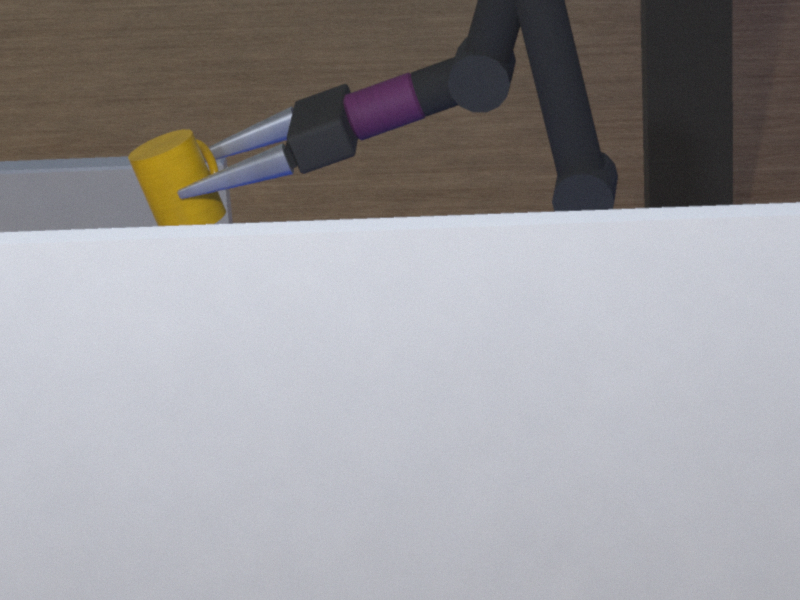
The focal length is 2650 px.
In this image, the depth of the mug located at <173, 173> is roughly 9.0 ft.
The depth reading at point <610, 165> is 9.0 ft.
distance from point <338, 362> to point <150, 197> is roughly 3.2 ft
